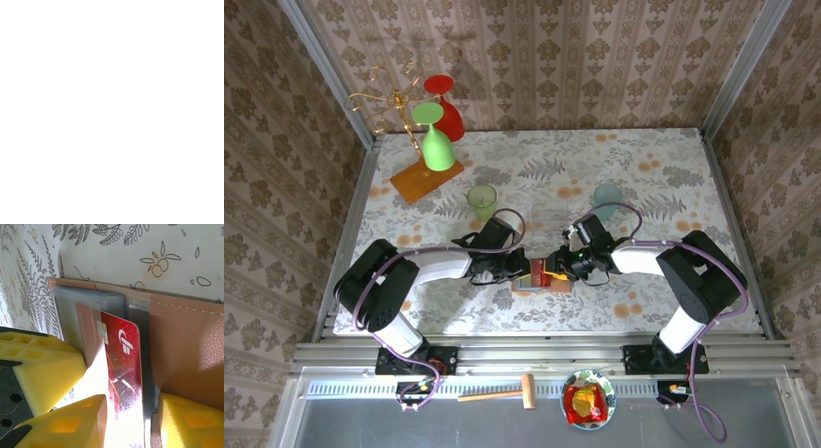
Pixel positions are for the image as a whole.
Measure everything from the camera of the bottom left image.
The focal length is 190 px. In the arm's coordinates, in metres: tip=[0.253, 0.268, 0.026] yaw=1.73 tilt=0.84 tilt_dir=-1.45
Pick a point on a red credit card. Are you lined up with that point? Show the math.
Red credit card: at (124, 359)
Going straight down, the gripper lands at: (137, 399)
Gap right in the image ≈ -0.007 m
Gap up in the image ≈ 0.020 m
Image right, in the arm's axes = (cos(yaw), sin(yaw)) = (cos(1.73), sin(1.73)) = (-0.159, 0.987)
Image up, in the arm's axes = (-sin(yaw), cos(yaw)) = (-0.987, -0.159)
Move = gap right · image right + gap up · image up = -0.007 · (-0.159, 0.987) + 0.020 · (-0.987, -0.159) = (-0.019, -0.010) m
New position = tip + move = (0.253, 0.268) + (-0.019, -0.010) = (0.234, 0.258) m
Length of the move = √((-0.019)² + (-0.010)²) = 0.021 m
Lined up (within 0.02 m)? 0.021 ≥ 0.02, so no
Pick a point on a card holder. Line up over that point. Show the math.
Card holder: at (218, 354)
Going straight down, the gripper lands at: (137, 399)
Gap right in the image ≈ 0.030 m
Gap up in the image ≈ 0.035 m
Image right, in the arm's axes = (cos(yaw), sin(yaw)) = (cos(1.73), sin(1.73)) = (-0.159, 0.987)
Image up, in the arm's axes = (-sin(yaw), cos(yaw)) = (-0.987, -0.159)
Move = gap right · image right + gap up · image up = 0.030 · (-0.159, 0.987) + 0.035 · (-0.987, -0.159) = (-0.039, 0.024) m
New position = tip + move = (0.253, 0.268) + (-0.039, 0.024) = (0.214, 0.292) m
Length of the move = √((-0.039)² + 0.024²) = 0.046 m
Lined up to begin with (within 0.02 m)? 0.046 ≥ 0.02, so no
